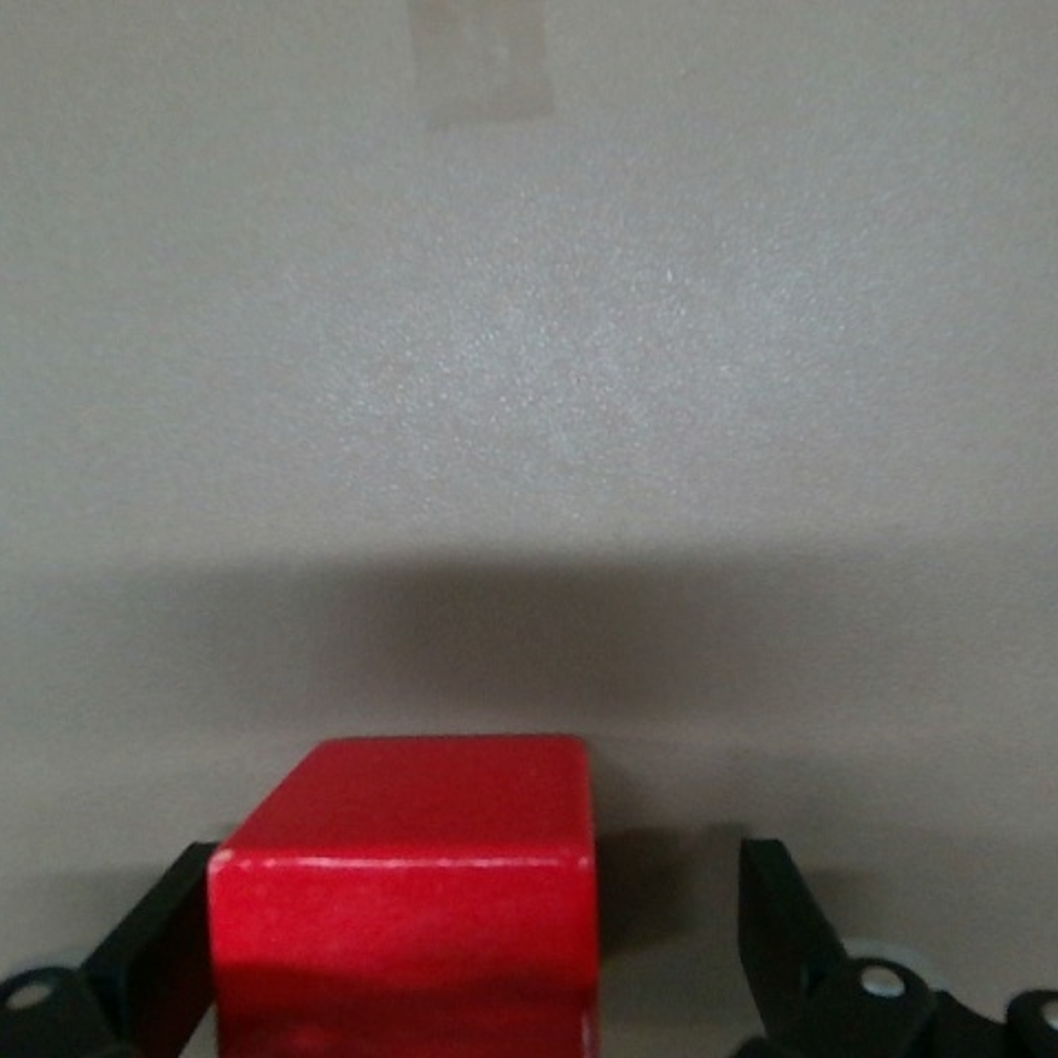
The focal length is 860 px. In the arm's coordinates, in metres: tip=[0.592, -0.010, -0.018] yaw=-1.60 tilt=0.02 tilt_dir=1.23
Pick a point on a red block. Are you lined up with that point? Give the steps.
Red block: at (415, 895)
Going straight down, the gripper lands at: (488, 861)
Error right in the image ≈ -0.005 m
Error up in the image ≈ 0.021 m, after correcting for the viewing angle (in raw pixels, the point is below the landing spot)
Image right, in the arm's axes = (cos(yaw), sin(yaw)) = (cos(-1.60), sin(-1.60)) = (-0.029, -1.000)
Image up, in the arm's axes = (-sin(yaw), cos(yaw)) = (1.000, -0.029)
Move = error right × image right + error up × image up = -0.005 × (-0.029, -1.000) + 0.021 × (1.000, -0.029) = (0.021, 0.004) m
New position = tip + move = (0.592, -0.010) + (0.021, 0.004) = (0.613, -0.006) m
Distance to move = √(0.021² + 0.004²) = 0.021 m
Lined up (within 0.02 m)? 0.021 ≥ 0.02, so no
